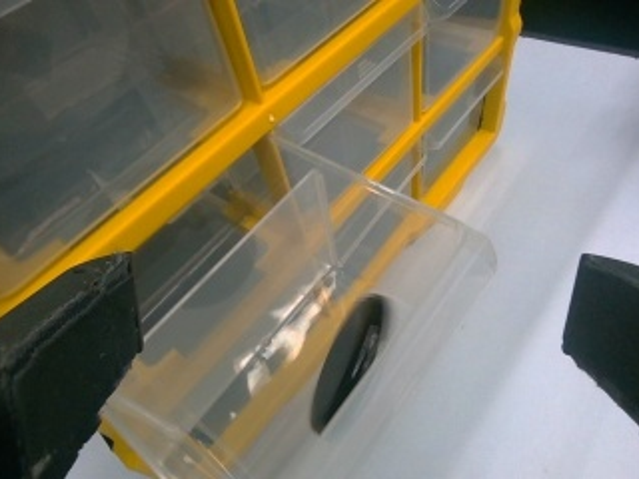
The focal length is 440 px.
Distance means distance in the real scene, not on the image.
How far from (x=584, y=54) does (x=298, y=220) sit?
49.4cm

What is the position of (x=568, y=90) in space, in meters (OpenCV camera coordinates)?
(0.271, -0.163, 0.474)

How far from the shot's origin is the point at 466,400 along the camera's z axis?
0.302m

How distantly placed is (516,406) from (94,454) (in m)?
0.306

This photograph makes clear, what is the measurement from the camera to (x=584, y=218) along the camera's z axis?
0.375 metres

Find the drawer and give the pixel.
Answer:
(290, 290)

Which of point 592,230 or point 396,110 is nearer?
point 396,110

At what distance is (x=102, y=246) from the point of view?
0.483ft

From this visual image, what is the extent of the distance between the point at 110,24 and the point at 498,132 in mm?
385

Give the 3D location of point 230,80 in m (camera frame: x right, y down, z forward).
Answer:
(-0.034, -0.062, 0.167)

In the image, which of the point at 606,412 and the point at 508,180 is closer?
the point at 606,412

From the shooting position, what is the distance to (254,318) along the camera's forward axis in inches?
7.78

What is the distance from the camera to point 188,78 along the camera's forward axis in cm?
15.3

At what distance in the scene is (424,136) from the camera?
30.7 cm

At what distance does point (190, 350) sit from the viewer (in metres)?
0.171

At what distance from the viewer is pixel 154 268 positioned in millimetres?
186

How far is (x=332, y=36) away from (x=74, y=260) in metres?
0.144

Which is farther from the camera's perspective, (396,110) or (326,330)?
(326,330)
